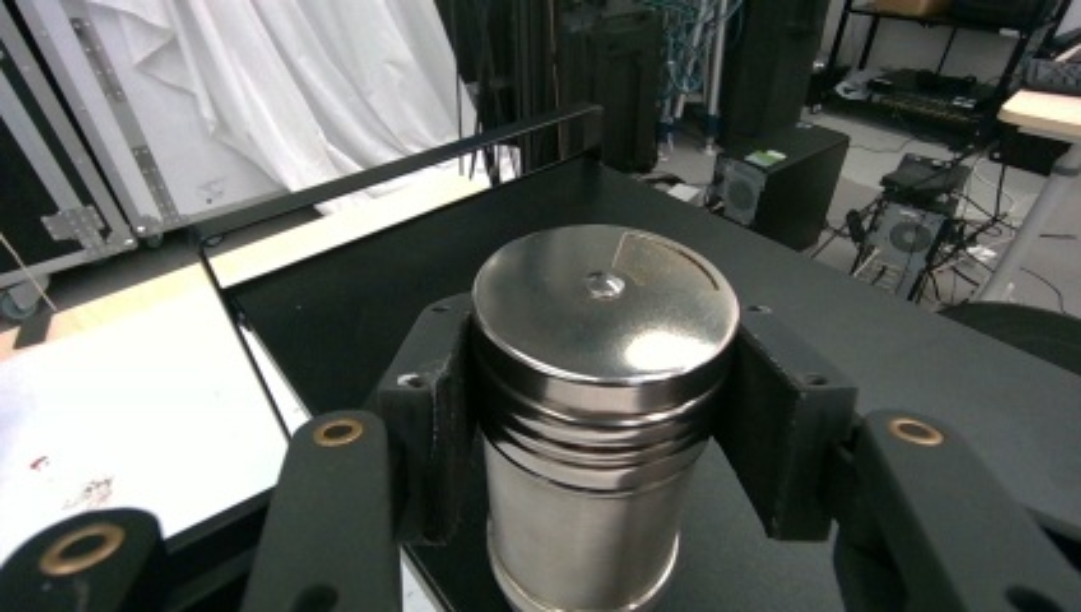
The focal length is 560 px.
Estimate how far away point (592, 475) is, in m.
0.074
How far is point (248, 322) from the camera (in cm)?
21.7
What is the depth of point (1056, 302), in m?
1.526
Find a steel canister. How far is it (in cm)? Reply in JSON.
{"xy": [605, 314], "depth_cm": 7.7}
